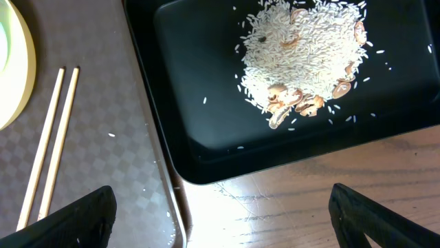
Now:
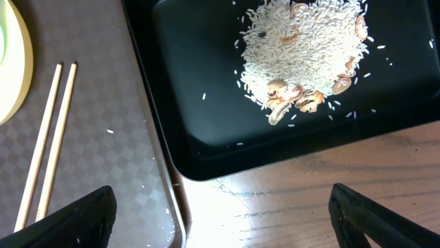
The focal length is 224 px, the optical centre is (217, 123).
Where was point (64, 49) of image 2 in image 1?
[67, 53]
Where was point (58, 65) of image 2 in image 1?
[61, 70]
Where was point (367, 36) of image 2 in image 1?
[366, 41]
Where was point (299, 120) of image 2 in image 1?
[299, 124]
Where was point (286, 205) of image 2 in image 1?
[286, 209]
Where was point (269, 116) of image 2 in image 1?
[269, 120]
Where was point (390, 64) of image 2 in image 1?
[389, 68]
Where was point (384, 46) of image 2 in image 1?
[383, 51]
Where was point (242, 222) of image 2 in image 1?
[242, 225]
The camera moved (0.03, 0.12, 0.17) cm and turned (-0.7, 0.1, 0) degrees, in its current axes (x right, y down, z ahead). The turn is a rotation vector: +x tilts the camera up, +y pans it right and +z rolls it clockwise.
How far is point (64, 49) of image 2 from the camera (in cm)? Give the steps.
In image 1: (67, 53)
Lens distortion: small
With the camera's turn undone = (67, 53) rotated by (0.7, -0.1, 0) degrees = (66, 50)
Disparity in x = 66 − 64 = 2 px, too small to triangulate
Depth by eye ≈ 23.3 cm
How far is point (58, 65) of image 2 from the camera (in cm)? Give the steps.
In image 1: (61, 70)
Lens distortion: small
With the camera's turn undone = (61, 70) rotated by (0.7, -0.1, 0) degrees = (60, 67)
Disparity in x = 60 − 58 = 2 px, too small to triangulate
Depth by eye ≈ 23.5 cm
